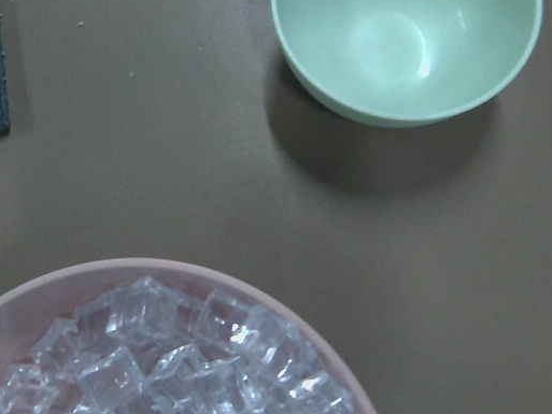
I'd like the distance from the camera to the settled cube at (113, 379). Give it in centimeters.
21.7 cm
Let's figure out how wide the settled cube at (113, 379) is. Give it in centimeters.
2.7 cm
